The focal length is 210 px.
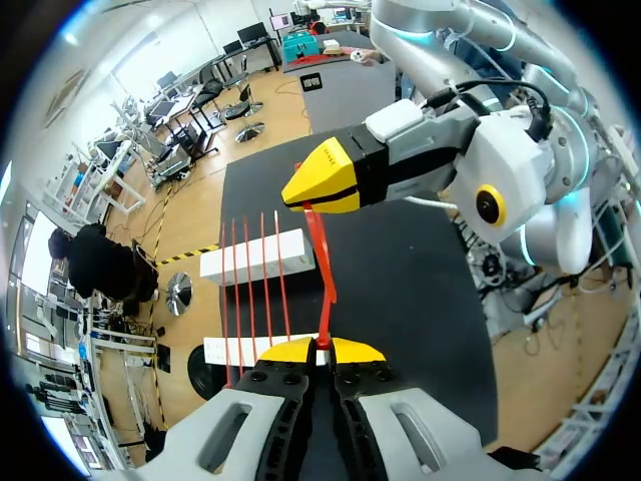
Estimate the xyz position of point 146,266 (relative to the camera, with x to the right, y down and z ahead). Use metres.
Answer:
(-1.167, 0.119, 1.019)

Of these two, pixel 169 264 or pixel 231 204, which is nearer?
pixel 231 204

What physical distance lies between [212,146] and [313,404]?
285.3cm

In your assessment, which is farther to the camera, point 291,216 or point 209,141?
point 209,141

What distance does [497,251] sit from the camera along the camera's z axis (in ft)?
3.05

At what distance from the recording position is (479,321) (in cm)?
41.0

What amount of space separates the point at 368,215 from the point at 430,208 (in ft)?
0.61

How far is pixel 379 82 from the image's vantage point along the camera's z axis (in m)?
1.31

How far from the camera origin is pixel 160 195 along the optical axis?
208.5 cm

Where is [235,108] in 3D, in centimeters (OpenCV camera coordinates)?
(-95.6, -148.7, 176.3)

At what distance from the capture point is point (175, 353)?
4.179 feet

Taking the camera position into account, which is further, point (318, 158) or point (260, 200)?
point (260, 200)

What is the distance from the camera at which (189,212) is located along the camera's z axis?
1815 millimetres

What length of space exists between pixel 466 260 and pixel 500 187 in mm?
480

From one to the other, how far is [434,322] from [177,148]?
2.79 metres

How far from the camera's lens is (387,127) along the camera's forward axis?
0.10 metres

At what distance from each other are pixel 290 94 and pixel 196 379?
3.28 meters

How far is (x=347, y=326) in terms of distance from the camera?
473 mm

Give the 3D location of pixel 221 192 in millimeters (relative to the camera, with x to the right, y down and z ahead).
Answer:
(-1000, -531, 1831)

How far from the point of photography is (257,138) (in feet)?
6.82

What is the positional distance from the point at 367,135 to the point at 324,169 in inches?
1.27

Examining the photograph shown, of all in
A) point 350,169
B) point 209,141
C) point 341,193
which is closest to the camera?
point 350,169

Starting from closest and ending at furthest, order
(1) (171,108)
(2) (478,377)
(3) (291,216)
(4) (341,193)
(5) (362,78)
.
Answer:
1. (4) (341,193)
2. (2) (478,377)
3. (3) (291,216)
4. (5) (362,78)
5. (1) (171,108)
